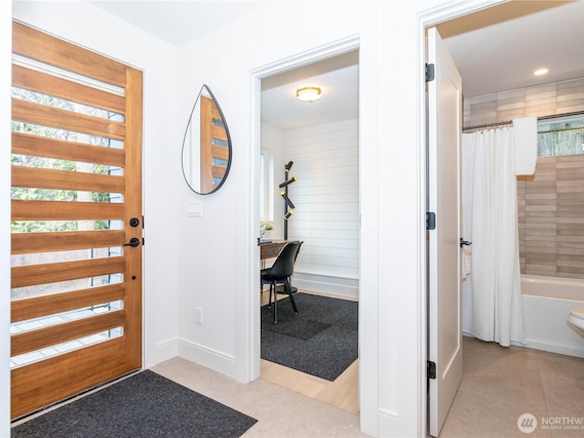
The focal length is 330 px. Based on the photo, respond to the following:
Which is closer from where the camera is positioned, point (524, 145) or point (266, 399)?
point (266, 399)

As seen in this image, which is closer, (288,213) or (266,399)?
(266,399)

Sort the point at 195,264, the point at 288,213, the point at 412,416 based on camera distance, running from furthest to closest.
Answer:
the point at 288,213, the point at 195,264, the point at 412,416

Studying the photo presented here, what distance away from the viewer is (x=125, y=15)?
7.15 ft

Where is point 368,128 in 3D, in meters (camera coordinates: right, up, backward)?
(0.40, 0.47, -1.72)

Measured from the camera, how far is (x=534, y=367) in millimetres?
2481

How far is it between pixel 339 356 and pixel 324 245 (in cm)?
242

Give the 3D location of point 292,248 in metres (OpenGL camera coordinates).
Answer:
(0.00, -0.32, -3.56)

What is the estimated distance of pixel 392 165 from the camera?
166cm

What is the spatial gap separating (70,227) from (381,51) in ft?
6.70

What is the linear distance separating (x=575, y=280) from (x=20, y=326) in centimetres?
445

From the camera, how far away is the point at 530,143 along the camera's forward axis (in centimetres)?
285

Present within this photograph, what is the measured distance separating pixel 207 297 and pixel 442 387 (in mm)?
1596

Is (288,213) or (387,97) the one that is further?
(288,213)

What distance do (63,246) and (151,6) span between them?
5.27 feet

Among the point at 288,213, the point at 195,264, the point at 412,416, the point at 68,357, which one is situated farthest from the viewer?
the point at 288,213

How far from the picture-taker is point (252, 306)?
2.23 meters

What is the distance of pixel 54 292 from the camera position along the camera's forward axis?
191cm

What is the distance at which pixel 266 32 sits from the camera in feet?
6.93

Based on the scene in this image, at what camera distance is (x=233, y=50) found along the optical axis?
2.27m

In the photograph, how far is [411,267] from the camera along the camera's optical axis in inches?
63.3

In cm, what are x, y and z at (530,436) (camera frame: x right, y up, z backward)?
(121, -111, -171)

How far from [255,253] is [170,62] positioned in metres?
1.66
